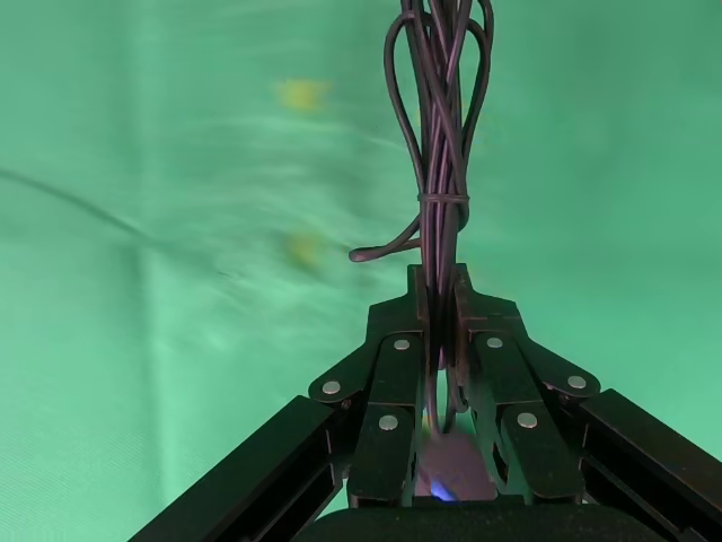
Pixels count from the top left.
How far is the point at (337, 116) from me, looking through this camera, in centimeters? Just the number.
21.4
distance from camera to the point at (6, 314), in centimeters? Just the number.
21.1
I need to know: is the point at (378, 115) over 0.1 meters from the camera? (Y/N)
Y
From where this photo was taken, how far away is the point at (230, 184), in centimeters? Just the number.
21.2
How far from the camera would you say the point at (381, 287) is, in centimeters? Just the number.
23.5
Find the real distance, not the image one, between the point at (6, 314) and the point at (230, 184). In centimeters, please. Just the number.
10.3
